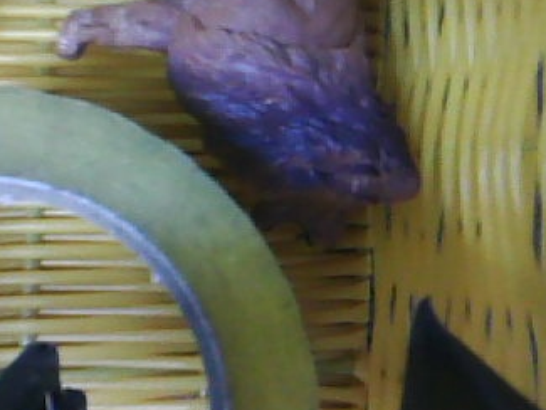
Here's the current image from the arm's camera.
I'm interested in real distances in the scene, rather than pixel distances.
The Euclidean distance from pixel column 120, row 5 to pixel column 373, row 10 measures 5 centimetres.
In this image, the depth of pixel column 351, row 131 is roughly 16 centimetres.
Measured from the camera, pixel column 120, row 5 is 17 centimetres away.
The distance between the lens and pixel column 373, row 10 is 18 centimetres.
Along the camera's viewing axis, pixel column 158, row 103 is 19 centimetres out.
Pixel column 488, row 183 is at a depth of 15 centimetres.
